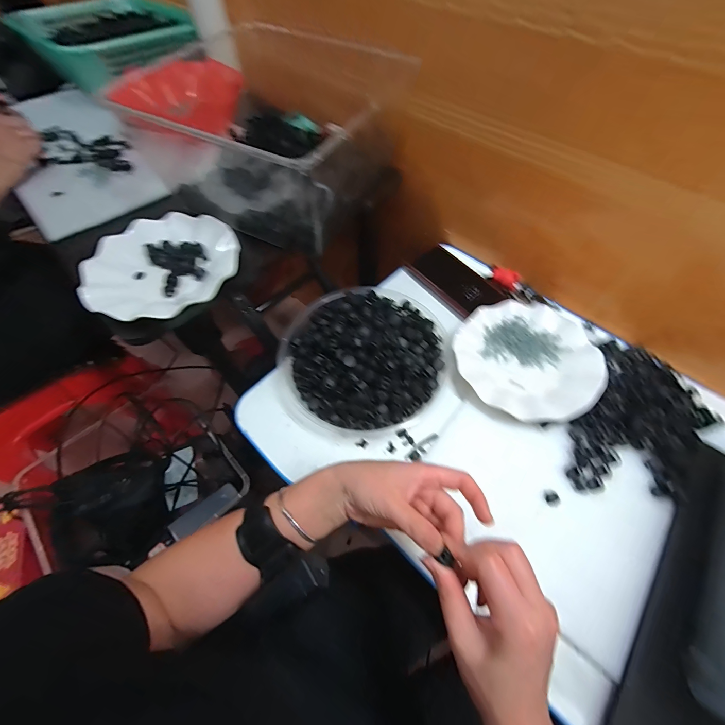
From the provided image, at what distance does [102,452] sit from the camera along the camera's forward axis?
635mm

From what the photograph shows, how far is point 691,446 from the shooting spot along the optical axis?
39.0 centimetres

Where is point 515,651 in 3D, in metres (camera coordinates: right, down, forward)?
(0.092, 0.175, 0.195)

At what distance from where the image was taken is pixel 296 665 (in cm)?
34.5

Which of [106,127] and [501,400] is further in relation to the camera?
[106,127]

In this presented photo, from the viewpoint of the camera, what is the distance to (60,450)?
1.926 feet

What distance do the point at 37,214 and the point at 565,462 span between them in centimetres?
80.0

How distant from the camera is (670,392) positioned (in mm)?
421

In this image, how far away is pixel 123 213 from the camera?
1.667 ft

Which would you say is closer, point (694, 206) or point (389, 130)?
point (694, 206)

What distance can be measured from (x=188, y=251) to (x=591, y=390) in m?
0.56

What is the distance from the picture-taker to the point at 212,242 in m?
0.45

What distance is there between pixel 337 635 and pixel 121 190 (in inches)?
27.70

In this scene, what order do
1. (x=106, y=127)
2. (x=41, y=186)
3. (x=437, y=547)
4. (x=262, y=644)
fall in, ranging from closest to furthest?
(x=437, y=547) < (x=262, y=644) < (x=41, y=186) < (x=106, y=127)

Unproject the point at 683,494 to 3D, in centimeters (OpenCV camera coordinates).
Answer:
(36.5, 15.0, 36.7)

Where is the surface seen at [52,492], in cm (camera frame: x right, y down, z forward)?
(-53.7, 22.4, 55.9)

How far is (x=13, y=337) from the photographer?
58.4cm

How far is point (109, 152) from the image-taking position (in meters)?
0.57

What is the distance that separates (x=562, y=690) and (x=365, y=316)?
0.44 m

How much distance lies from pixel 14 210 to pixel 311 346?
52.5cm

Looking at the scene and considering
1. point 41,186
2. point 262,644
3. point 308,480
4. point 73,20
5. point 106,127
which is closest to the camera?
point 308,480

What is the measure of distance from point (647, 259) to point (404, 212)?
35.8cm

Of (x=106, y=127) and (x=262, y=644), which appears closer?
(x=262, y=644)
